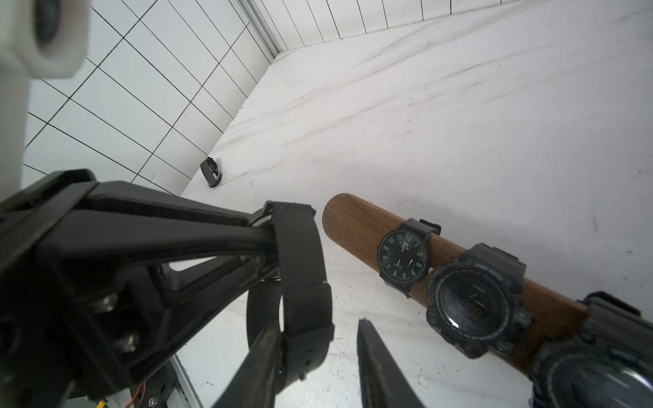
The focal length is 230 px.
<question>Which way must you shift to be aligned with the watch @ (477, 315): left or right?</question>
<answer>Right.</answer>
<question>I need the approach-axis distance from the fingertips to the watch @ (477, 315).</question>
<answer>3.8 cm.</answer>
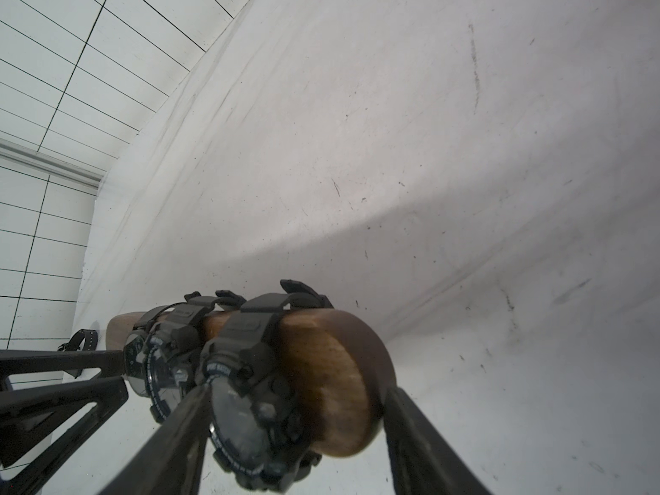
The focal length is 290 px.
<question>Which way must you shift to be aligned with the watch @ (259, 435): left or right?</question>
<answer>Left.</answer>
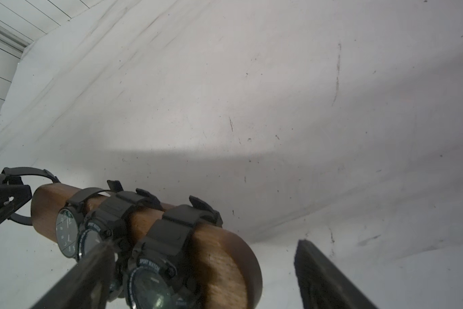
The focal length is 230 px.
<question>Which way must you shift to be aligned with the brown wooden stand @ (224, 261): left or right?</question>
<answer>Right.</answer>
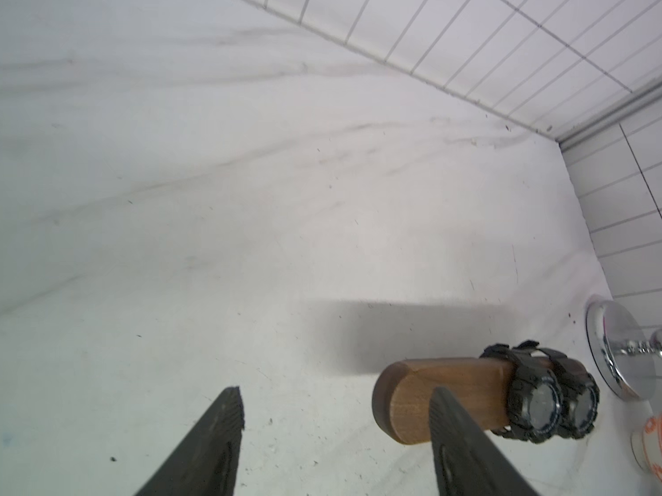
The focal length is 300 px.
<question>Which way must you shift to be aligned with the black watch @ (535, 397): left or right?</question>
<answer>Right.</answer>
